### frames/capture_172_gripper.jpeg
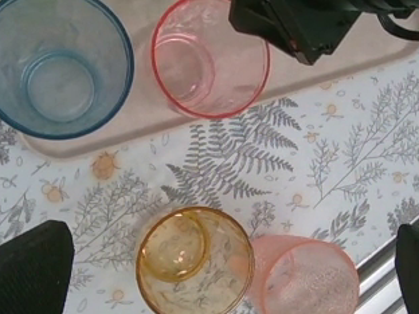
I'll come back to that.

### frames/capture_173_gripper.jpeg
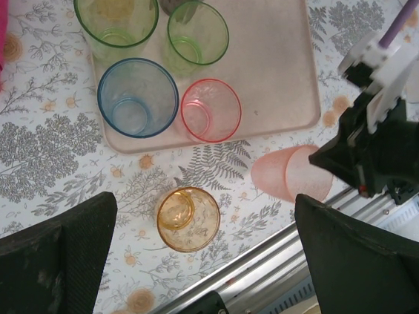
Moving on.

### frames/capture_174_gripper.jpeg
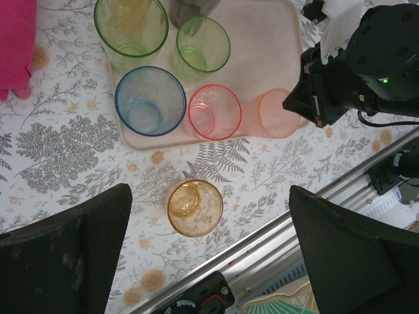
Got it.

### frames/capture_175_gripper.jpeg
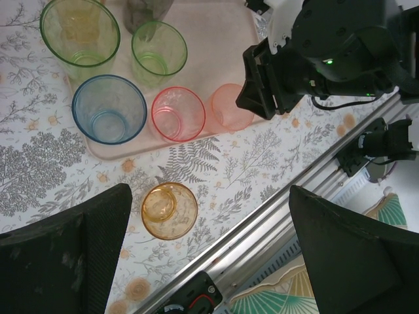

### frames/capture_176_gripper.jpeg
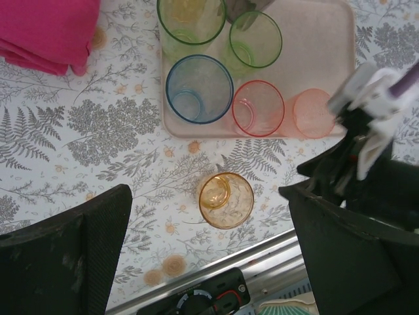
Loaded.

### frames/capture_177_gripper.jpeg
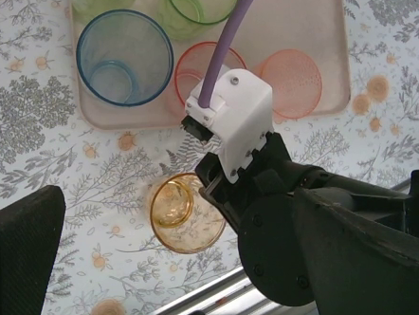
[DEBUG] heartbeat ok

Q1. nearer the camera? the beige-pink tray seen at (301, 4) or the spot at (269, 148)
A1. The spot at (269, 148)

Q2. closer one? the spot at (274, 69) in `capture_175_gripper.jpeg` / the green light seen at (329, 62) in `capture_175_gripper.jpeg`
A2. The green light seen at (329, 62) in `capture_175_gripper.jpeg`

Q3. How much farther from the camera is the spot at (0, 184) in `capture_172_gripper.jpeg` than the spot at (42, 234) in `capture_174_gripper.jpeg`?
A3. 338 mm

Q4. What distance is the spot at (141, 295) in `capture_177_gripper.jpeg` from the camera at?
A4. 457 mm

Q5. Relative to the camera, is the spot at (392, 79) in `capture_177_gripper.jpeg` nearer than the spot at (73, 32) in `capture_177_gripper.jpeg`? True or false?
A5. False

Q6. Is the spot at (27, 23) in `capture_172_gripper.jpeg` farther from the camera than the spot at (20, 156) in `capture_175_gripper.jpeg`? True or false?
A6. False

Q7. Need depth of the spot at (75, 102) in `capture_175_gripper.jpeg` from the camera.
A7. 289 mm

